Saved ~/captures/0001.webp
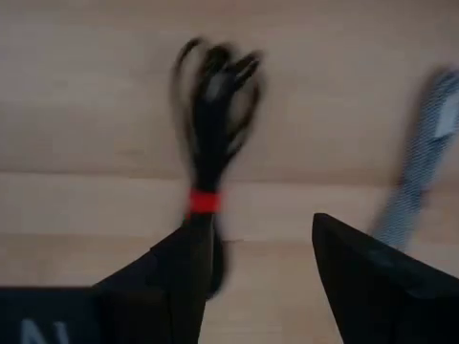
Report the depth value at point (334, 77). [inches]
7.6 inches.
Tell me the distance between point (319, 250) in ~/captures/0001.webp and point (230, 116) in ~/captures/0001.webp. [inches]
4.8 inches.
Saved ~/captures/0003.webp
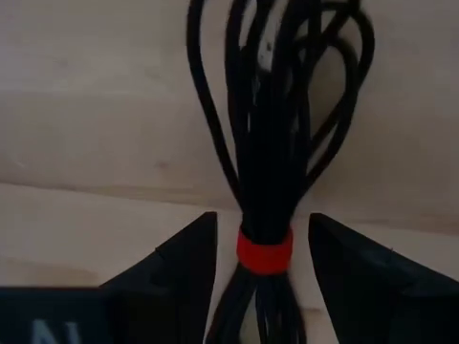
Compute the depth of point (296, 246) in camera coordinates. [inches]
5.2 inches.
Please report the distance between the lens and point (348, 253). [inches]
2.9 inches.
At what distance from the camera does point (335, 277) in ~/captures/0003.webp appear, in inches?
3.2 inches.
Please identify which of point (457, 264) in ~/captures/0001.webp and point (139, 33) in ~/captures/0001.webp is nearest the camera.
Point (139, 33) in ~/captures/0001.webp.
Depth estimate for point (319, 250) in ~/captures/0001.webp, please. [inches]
3.8 inches.
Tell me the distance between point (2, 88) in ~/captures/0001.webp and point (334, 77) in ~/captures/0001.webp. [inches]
8.0 inches.
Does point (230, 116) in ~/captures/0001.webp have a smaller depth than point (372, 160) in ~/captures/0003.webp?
No.
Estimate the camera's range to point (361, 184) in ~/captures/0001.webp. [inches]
8.7 inches.
